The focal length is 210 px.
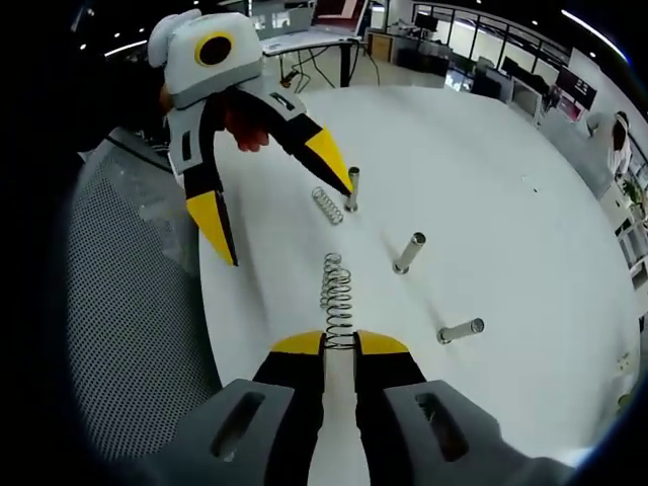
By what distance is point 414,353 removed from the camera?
0.164 metres

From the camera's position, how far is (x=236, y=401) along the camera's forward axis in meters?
0.046

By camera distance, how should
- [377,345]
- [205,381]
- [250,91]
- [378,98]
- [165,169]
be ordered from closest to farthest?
[377,345] → [250,91] → [205,381] → [165,169] → [378,98]

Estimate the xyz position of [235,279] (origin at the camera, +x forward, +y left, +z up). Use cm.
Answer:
(20.5, 10.0, -4.1)

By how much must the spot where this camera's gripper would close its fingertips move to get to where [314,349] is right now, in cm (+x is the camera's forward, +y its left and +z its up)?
(-3.8, 1.2, 1.3)

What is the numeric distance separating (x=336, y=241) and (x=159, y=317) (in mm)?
206

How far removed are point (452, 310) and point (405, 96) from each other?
1.798ft

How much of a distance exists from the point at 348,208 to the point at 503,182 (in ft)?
1.014

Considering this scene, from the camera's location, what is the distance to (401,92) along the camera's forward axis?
0.483 m

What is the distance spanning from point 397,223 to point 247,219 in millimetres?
178

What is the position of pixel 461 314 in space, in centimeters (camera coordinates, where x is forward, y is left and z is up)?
(18.0, -13.1, -7.5)

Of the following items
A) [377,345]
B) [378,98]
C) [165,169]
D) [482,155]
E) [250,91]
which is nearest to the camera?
[377,345]

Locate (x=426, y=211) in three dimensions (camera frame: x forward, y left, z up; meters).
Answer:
(0.251, -0.120, 0.037)

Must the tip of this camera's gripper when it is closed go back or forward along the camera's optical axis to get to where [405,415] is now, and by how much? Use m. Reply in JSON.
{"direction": "back", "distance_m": 0.084}

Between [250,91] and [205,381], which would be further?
[205,381]

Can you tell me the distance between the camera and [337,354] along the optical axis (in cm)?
16.7

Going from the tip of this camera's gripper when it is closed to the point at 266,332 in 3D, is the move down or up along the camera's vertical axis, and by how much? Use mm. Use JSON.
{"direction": "down", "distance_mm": 22}

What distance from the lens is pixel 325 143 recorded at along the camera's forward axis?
138mm

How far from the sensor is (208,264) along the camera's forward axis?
0.214 m

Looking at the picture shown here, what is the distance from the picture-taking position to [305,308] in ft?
0.624

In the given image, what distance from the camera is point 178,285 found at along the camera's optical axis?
0.639 ft

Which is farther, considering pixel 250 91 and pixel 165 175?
pixel 165 175

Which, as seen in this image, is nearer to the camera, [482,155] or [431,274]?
[431,274]

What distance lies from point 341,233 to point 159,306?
213 mm

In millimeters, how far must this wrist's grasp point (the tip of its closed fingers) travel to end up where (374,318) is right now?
68

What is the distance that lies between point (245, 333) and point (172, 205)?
19.7 cm

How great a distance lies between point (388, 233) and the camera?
233 millimetres
